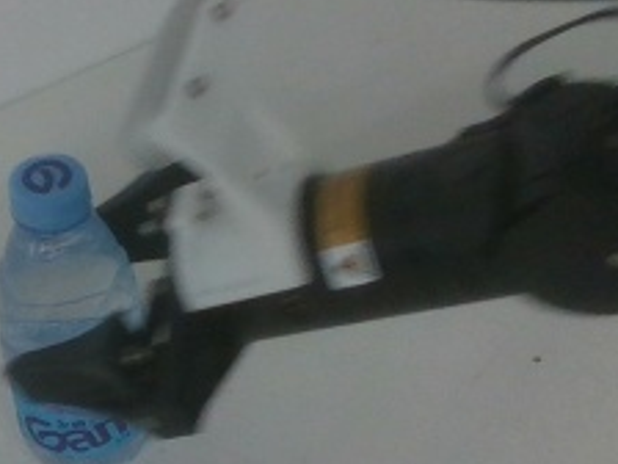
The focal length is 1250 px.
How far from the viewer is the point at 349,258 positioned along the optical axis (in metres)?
0.429

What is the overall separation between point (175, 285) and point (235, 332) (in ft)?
0.094

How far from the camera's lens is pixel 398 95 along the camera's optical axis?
751 mm

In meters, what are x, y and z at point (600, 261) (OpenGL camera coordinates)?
(0.087, -0.009, -0.389)

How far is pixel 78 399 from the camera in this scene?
48.8cm

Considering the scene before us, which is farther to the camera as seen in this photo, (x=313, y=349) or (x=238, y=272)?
(x=313, y=349)

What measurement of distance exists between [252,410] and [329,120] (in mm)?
212

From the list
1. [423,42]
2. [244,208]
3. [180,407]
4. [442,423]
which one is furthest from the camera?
[423,42]

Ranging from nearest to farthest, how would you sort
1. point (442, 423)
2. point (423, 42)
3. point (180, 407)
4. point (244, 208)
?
point (244, 208) → point (180, 407) → point (442, 423) → point (423, 42)

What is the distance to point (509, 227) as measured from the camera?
0.397 metres

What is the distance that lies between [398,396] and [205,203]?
20.1 centimetres

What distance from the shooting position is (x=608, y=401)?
59.4 cm

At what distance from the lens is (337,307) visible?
442mm

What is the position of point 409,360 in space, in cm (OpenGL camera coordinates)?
(4.9, -6.2, -61.2)

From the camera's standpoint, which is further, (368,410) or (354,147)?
(354,147)

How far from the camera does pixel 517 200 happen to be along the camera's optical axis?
39.8 centimetres

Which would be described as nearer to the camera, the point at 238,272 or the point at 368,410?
the point at 238,272

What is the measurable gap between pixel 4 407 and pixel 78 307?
13.3 cm

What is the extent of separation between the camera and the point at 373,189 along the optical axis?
42.9 cm

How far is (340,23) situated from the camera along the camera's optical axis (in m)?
0.802

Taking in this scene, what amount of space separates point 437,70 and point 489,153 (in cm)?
36.2

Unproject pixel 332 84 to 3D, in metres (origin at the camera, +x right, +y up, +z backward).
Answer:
(0.013, 0.088, -0.760)

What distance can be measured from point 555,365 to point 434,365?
0.186 feet
